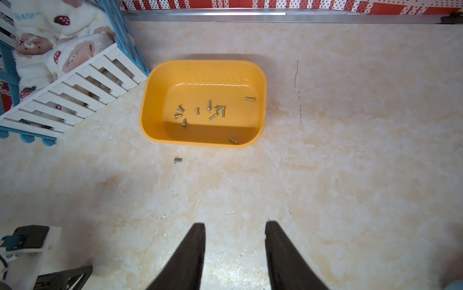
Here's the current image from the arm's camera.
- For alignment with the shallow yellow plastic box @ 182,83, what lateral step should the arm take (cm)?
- Left: 12.3 cm
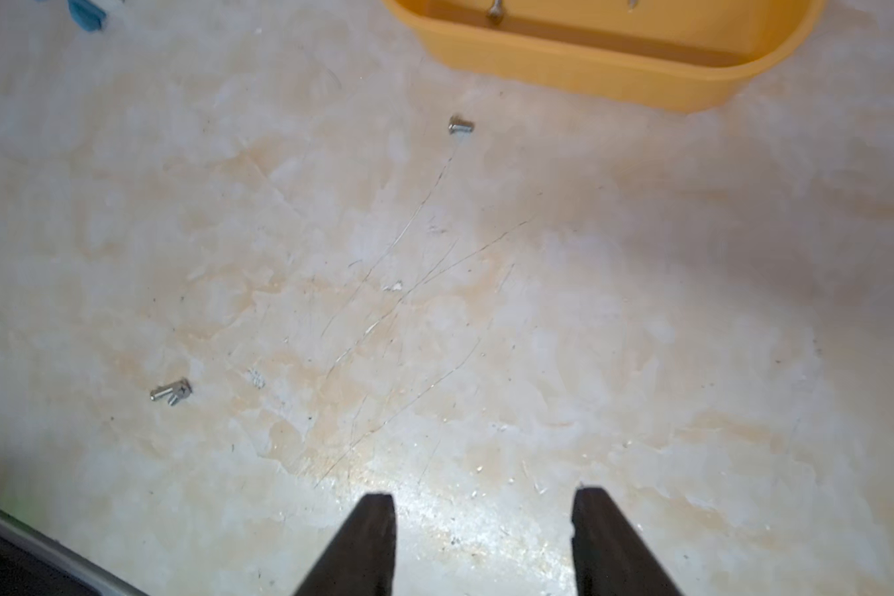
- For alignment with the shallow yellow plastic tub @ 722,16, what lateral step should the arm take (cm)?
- Right: 15.6 cm
